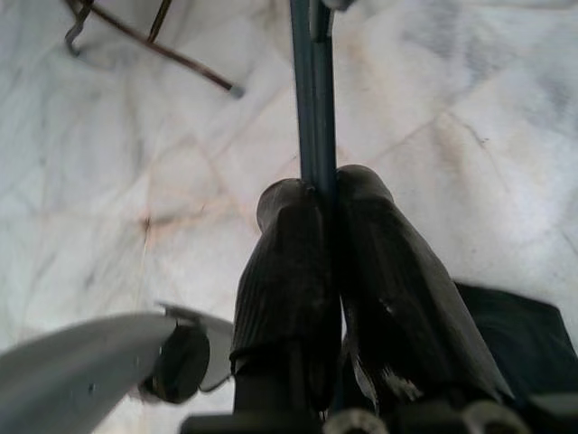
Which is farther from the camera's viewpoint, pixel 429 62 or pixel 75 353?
pixel 429 62

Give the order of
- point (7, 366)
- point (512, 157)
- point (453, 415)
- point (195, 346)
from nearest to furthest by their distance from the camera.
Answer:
point (453, 415) < point (7, 366) < point (195, 346) < point (512, 157)

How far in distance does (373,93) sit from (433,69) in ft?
0.407

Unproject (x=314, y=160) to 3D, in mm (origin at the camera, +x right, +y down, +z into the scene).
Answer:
(6, -11, 81)

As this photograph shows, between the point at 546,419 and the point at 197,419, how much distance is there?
0.195ft

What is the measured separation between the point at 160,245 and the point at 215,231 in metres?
0.151

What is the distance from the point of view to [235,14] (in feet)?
3.017

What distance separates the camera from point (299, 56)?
0.074 m

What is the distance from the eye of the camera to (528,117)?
2.115ft

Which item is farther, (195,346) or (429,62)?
(429,62)

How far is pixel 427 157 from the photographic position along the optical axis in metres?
0.692

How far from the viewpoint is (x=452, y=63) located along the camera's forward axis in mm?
709

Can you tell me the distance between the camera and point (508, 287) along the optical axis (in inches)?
23.93

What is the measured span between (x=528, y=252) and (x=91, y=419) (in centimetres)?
65.6

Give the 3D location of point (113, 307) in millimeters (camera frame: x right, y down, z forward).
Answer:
(-427, 236, 868)

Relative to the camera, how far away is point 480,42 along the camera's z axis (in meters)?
0.697

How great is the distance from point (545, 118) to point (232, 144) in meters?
0.625

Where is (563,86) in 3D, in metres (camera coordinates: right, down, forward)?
(0.480, -0.216, 0.634)

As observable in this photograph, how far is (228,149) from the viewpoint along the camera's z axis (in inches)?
33.56

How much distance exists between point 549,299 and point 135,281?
33.04 inches

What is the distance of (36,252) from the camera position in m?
0.999

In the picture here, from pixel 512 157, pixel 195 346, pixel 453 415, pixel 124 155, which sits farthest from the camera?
pixel 124 155

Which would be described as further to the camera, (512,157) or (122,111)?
(122,111)
